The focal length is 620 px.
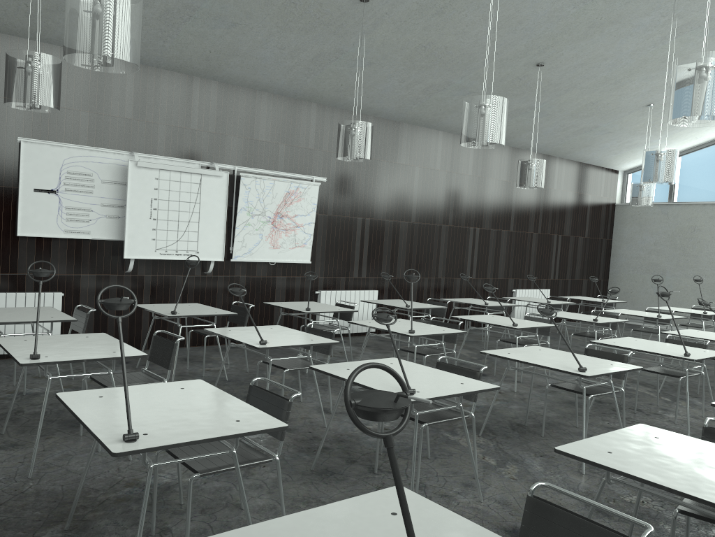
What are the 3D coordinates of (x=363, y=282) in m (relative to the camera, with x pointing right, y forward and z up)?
(0.09, 9.19, -0.20)

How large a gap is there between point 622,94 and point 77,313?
8176 mm

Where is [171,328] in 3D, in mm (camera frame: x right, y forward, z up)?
(-2229, 7416, -723)

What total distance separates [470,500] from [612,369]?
1415 millimetres

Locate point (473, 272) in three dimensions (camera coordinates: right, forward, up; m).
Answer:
(2.01, 10.70, -0.07)

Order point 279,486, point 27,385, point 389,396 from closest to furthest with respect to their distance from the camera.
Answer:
point 389,396 → point 279,486 → point 27,385

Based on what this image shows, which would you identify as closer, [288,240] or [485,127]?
[485,127]

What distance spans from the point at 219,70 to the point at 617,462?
21.1ft

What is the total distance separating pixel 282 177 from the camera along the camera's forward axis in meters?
8.20

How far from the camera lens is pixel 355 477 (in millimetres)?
3760

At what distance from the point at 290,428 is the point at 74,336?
165 centimetres

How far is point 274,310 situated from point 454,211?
12.2 ft

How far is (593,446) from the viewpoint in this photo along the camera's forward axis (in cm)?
250

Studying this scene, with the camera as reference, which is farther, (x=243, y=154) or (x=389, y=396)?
(x=243, y=154)

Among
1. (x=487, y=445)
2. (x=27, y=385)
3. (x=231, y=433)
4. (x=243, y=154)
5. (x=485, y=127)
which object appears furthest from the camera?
(x=243, y=154)

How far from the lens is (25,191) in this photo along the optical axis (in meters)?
6.29

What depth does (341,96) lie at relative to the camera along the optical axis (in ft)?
27.4

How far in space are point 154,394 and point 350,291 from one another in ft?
20.1

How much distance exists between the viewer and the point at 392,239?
948 centimetres

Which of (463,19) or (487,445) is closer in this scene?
(487,445)

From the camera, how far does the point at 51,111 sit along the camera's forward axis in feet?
15.3

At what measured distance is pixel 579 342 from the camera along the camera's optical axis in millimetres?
9848

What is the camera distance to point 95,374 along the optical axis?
3.74 m
